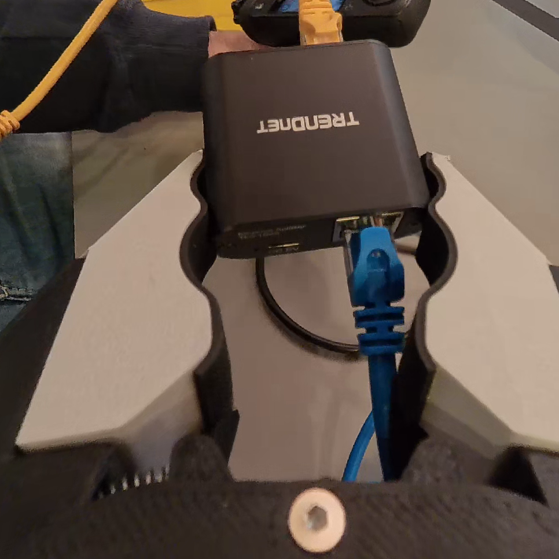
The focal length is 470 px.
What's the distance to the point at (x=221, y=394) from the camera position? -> 8.2 centimetres
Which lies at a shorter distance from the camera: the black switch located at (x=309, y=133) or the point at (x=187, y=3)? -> The black switch located at (x=309, y=133)
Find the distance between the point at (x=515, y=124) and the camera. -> 42.0 centimetres
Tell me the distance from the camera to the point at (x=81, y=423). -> 6.9 centimetres
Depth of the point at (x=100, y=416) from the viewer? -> 7.0 centimetres
